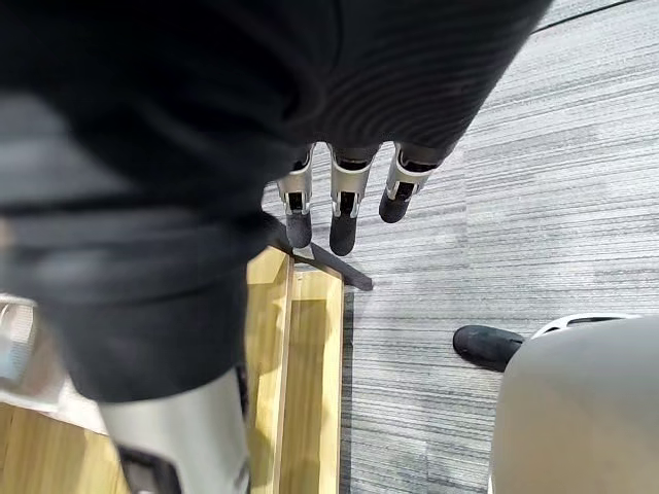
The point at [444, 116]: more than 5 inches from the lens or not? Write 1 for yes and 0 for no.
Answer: 0
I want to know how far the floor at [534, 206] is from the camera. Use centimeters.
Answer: 51.7
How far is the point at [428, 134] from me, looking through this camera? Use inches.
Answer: 3.0
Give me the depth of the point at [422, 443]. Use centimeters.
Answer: 51.0
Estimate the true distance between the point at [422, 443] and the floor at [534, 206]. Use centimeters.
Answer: 43.7
